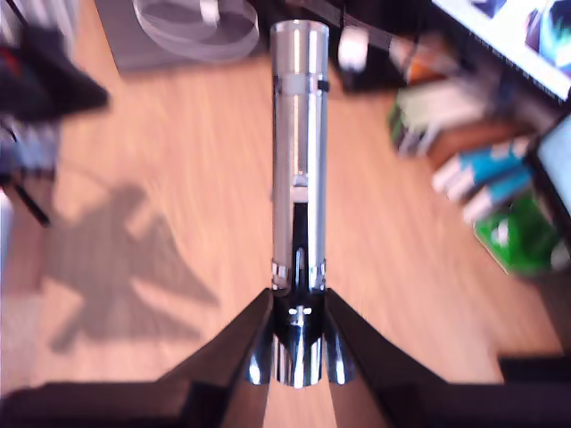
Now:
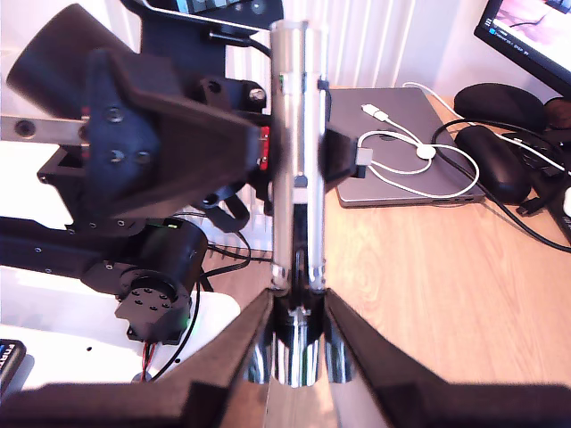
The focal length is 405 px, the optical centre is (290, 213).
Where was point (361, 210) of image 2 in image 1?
[146, 82]
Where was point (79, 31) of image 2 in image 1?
moved
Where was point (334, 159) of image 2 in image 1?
moved
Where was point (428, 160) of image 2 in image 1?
[214, 25]
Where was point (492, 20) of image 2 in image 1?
out of view
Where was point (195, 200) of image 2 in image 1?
moved
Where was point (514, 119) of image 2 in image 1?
out of view
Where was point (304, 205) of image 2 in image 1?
moved
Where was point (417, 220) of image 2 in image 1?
[205, 86]
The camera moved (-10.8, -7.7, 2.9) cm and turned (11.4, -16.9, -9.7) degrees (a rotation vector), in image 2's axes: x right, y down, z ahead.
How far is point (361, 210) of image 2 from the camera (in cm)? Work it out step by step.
In image 1: (146, 82)
Lens distortion: small
With the camera's turn undone = (146, 82) rotated by (-11.4, 16.9, 9.7) degrees = (289, 161)
Shift in x = 289 − 361 = -72 px
Pixels from centre = 289 − 290 = -1 px
Depth = (focal length × move right − pixels from centre × move ahead) ÷ shift = (405 × (-10.8) − (-1) × 2.9) ÷ (-72) = (-4374 − (-2.9)) ÷ (-72) = -4371.1 ÷ (-72) = 60.7 cm
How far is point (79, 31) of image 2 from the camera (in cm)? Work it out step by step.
In image 1: it moved, so can't triangulate
Depth by eye ≈ 21.2 cm
